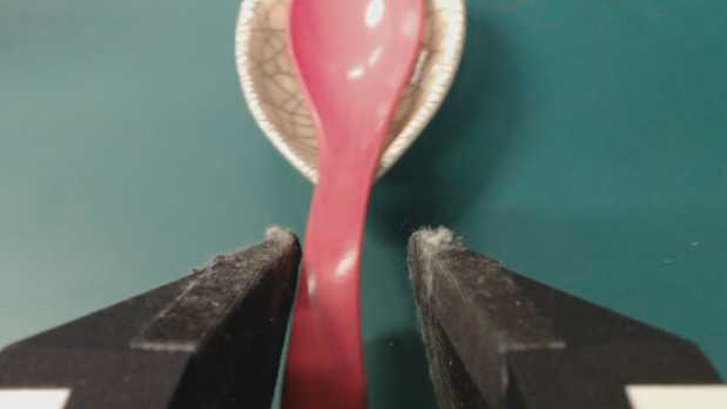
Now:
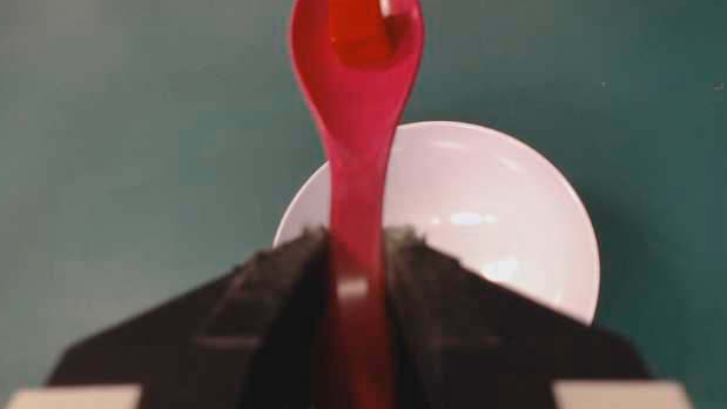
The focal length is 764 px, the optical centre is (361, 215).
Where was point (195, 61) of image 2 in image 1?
out of view
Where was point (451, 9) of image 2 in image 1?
out of view
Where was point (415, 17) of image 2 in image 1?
moved
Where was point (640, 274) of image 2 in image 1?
out of view
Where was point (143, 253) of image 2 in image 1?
out of view
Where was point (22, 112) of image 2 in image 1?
out of view
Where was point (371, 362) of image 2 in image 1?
moved
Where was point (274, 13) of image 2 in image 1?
out of view
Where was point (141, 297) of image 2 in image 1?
out of view
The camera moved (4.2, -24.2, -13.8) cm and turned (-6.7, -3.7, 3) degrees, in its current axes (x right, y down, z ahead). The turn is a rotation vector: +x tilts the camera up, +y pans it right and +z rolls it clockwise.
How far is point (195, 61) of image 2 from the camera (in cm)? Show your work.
In image 1: out of view, so can't triangulate
Estimated depth ≈ 51.7 cm
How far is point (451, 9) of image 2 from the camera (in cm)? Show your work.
In image 1: out of view, so can't triangulate
Estimated depth ≈ 49.2 cm
